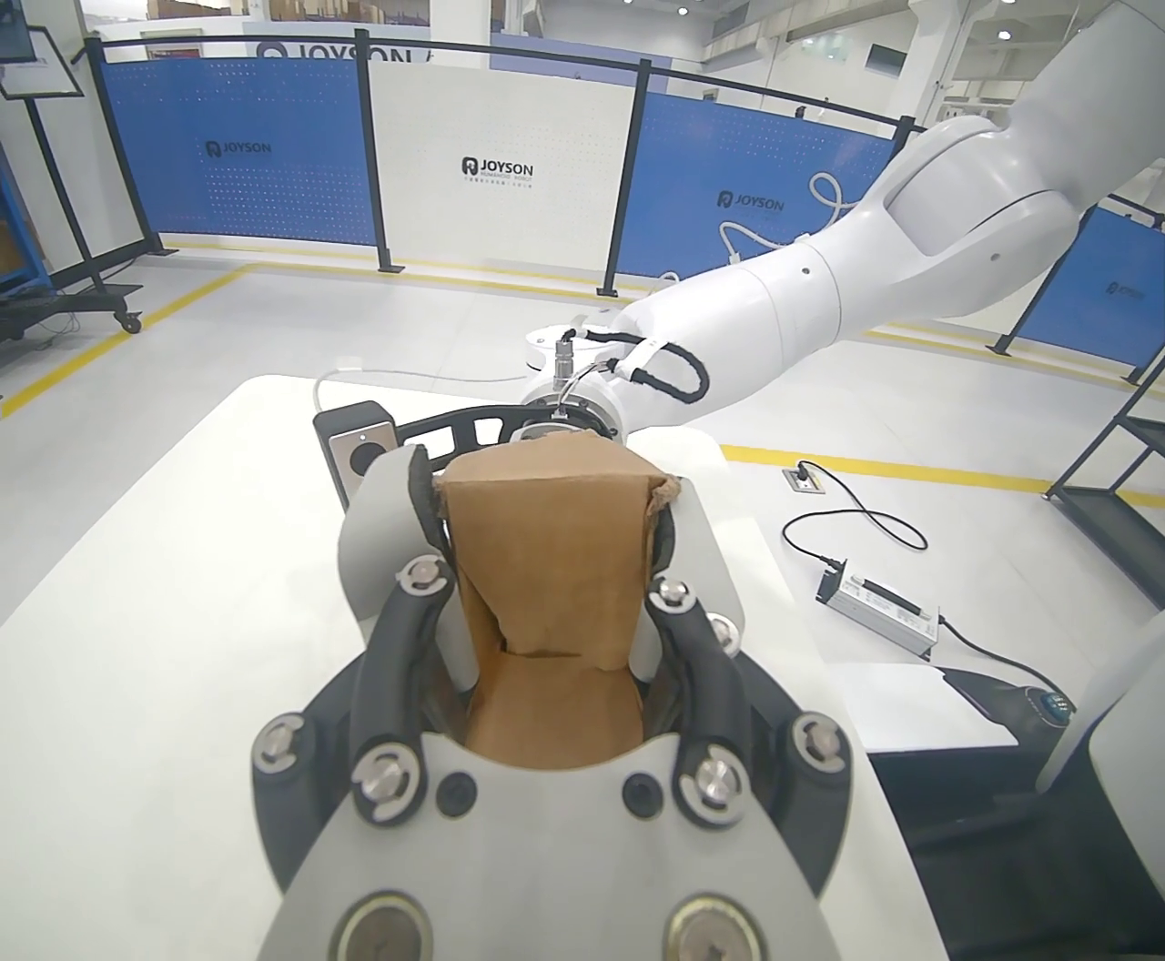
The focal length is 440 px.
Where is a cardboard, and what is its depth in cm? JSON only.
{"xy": [552, 521], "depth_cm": 10.8}
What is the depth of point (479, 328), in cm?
220.3
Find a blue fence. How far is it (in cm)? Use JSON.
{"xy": [244, 148], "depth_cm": 226.8}
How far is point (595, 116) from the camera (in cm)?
218.0
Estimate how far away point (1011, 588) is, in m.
1.242
